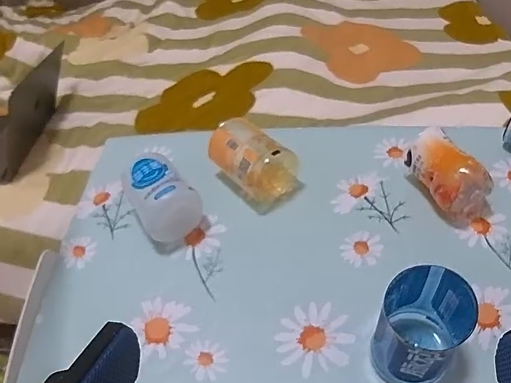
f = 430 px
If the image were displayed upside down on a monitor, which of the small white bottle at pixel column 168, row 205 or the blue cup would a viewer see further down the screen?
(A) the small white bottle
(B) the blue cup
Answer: A
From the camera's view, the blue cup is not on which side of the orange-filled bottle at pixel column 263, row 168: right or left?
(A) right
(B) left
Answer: B
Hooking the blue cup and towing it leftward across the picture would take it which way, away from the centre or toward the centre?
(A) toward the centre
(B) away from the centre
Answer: A
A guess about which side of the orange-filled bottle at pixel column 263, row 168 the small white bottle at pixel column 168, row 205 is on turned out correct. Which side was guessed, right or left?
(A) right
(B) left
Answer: B
